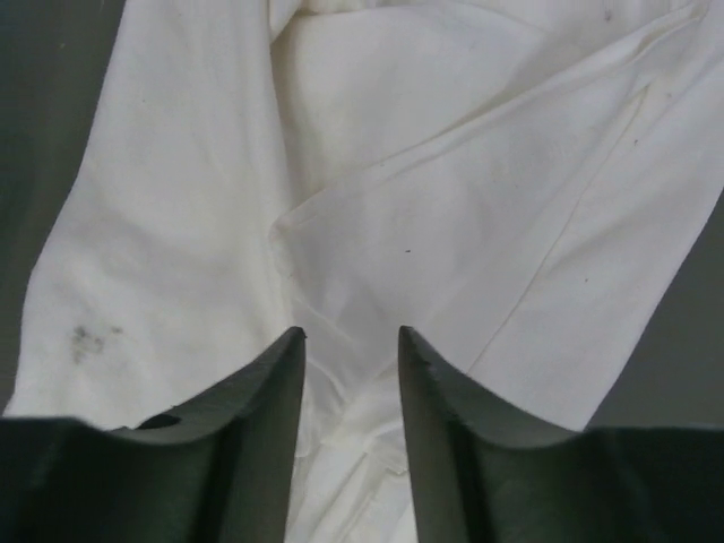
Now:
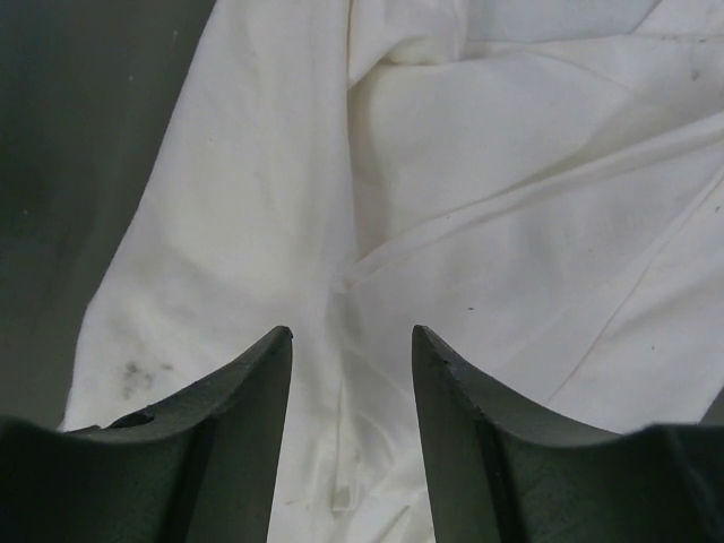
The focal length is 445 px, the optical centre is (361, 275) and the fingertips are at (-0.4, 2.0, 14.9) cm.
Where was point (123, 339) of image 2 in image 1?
[70, 305]
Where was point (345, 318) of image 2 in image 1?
[285, 267]
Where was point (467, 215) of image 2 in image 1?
[399, 161]
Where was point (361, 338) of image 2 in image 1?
[303, 286]
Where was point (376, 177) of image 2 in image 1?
[305, 127]
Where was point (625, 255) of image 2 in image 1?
[550, 188]
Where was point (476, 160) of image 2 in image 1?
[403, 106]
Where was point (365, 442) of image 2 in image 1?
[314, 387]
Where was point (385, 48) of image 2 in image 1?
out of view
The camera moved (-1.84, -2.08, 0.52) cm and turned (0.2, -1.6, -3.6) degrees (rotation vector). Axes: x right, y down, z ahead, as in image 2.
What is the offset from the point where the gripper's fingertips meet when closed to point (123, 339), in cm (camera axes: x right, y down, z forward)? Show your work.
In image 1: (70, 305)
Lens distortion: small
Corrected for the turn = (70, 305) rotated by (-0.2, 1.6, 3.6) degrees = (86, 288)
Disparity in y = 288 - 339 = -51 px
Pixels from centre = 288 - 275 = 13 px
Depth = (focal length * move down - pixels from centre * move ahead) / disparity = (445 * (-2.08) - 13 * 0.52) / (-51) = (-925.6 - 6.76) / (-51) = -932.36 / (-51) = 18.3 cm
Right of the camera = (x - centre x) * depth / focal length = (123 - 361) * 18.3 / 445 = -9.8 cm
Down from the camera = (y - centre y) * depth / focal length = (339 - 275) * 18.3 / 445 = 2.6 cm
From the fingertips = (right, down, depth) - fingertips = (-9.8, 2.6, 18.3) - (-0.4, 2.0, 14.9) = (-9.4, 0.6, 3.4) cm
Between the fingers? no
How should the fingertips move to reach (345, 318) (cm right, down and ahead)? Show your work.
In image 1: (285, 267)
Lens distortion: small
Corrected for the turn = (285, 267) rotated by (-0.2, 1.6, 3.6) degrees = (298, 264)
Disparity in y = 264 - 318 = -54 px
Pixels from centre = 264 - 275 = -11 px
Depth = (focal length * move down - pixels from centre * move ahead) / disparity = (445 * (-2.08) - (-11) * 0.52) / (-54) = (-925.6 - (-5.72)) / (-54) = -919.88 / (-54) = 17.0 cm
Right of the camera = (x - centre x) * depth / focal length = (345 - 361) * 17.0 / 445 = -0.6 cm
Down from the camera = (y - centre y) * depth / focal length = (318 - 275) * 17.0 / 445 = 1.6 cm
From the fingertips = (right, down, depth) - fingertips = (-0.6, 1.6, 17.0) - (-0.4, 2.0, 14.9) = (-0.2, -0.4, 2.1) cm
Between the fingers? no
